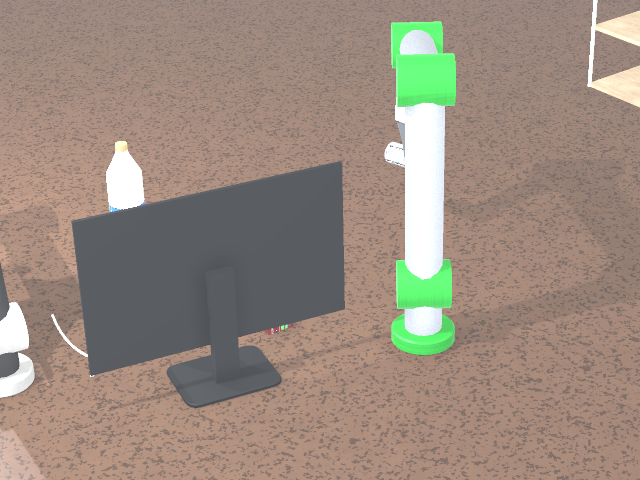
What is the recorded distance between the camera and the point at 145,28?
511.2 cm

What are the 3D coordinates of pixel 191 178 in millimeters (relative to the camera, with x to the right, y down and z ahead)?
(-359, -172, 4050)

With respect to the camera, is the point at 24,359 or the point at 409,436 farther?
the point at 24,359

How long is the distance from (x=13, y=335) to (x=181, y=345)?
35.9 cm

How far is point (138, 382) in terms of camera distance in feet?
10.40

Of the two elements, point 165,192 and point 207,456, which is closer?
point 207,456

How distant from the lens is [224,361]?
312.1 cm

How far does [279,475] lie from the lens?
2.87m

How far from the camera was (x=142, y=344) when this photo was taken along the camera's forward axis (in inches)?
119.85

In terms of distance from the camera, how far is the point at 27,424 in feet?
9.98

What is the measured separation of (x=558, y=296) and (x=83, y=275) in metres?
1.17

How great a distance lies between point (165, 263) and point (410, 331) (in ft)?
1.99

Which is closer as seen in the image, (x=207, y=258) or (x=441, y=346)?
(x=207, y=258)

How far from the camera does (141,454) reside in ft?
9.65

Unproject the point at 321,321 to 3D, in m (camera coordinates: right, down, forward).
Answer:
(0.003, 0.190, 3.372)

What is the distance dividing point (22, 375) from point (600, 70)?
233.5 centimetres

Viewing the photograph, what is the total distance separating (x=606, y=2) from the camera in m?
5.24
